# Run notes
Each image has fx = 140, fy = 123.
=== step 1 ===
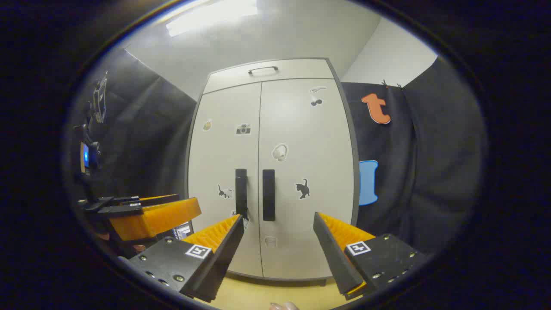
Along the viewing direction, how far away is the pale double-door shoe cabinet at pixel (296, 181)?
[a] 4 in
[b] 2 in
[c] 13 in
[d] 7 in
[c]
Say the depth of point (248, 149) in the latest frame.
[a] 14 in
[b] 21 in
[a]
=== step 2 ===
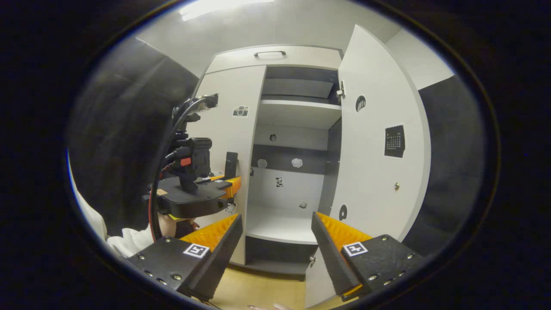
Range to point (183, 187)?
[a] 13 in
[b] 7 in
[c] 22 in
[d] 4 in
[b]
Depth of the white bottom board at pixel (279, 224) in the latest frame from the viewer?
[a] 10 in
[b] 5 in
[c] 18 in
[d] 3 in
[c]
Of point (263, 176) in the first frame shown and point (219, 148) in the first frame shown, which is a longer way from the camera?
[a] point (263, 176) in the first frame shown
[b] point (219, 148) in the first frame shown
[b]
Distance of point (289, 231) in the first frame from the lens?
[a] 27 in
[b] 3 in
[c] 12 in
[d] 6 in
[c]
